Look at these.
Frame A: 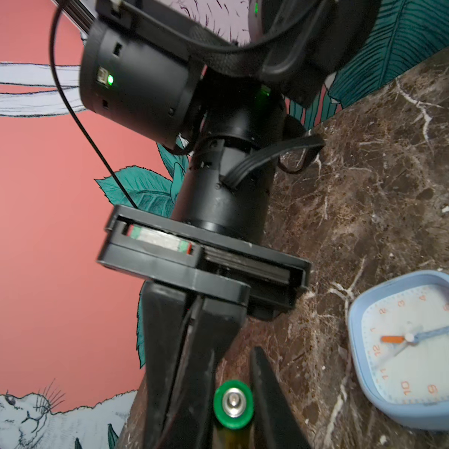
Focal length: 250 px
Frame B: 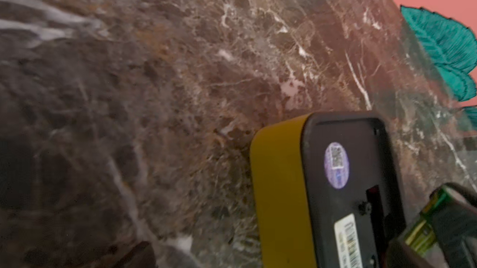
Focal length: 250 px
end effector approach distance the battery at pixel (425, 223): 27 mm
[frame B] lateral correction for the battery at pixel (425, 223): right
